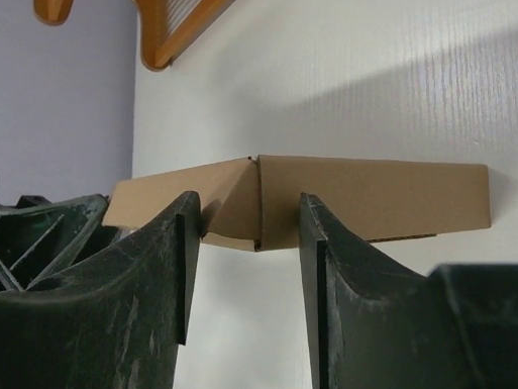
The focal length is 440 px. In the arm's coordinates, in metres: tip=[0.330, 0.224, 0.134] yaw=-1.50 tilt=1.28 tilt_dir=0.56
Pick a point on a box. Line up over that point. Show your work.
Box: pixel (389, 193)
Going straight down, the gripper lands at: (252, 205)
Gap right in the picture ≈ 0.006 m
Gap up in the picture ≈ 0.006 m
Picture right, in the arm's axes = (cos(yaw), sin(yaw)) = (cos(-1.50), sin(-1.50)) = (0.071, -0.997)
Picture up, in the arm's axes = (-sin(yaw), cos(yaw)) = (0.997, 0.071)
Move = gap right · picture right + gap up · picture up = 0.006 · (0.071, -0.997) + 0.006 · (0.997, 0.071) = (0.006, -0.006) m
Goal = tip + move = (0.330, 0.224) + (0.006, -0.006) = (0.336, 0.218) m
Length of the move = √(0.006² + (-0.006)²) = 0.008 m
Lined up already (within 0.02 m)? 0.008 < 0.02, so yes
